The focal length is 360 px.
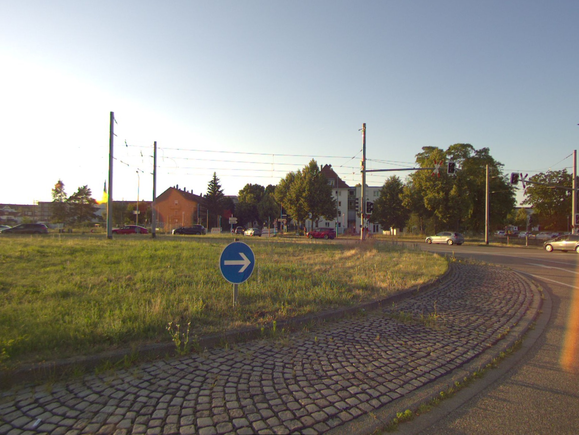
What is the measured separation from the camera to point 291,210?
61.7 m

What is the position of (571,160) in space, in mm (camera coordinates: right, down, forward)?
(25333, -4901, 32871)

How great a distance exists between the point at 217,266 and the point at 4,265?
660 cm

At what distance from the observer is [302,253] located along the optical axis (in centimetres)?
1416

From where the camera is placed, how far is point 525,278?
33.3ft

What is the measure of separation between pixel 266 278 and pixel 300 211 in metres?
54.1

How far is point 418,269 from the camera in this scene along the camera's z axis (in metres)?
9.87

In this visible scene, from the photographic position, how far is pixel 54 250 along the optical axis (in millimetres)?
11202

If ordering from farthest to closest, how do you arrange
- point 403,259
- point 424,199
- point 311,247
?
point 424,199, point 311,247, point 403,259

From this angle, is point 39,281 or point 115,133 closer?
point 39,281

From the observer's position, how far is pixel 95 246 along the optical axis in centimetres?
1269

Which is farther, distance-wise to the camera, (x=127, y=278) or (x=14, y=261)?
(x=14, y=261)

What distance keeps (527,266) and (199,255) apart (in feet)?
40.2

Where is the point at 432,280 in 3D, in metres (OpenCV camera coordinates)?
(3.36, 1.42, 8.48)

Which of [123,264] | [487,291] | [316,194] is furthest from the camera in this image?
[316,194]

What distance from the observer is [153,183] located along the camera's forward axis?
32961 millimetres

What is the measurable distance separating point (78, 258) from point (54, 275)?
2.42 m

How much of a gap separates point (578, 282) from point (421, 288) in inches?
223

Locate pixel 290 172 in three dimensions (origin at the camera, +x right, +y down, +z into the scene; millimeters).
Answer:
(197, -8714, 71258)

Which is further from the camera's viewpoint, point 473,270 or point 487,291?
point 473,270

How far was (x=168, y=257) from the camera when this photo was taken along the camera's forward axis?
10.1 metres

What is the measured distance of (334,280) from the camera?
7.30 m

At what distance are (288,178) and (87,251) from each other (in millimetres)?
58357
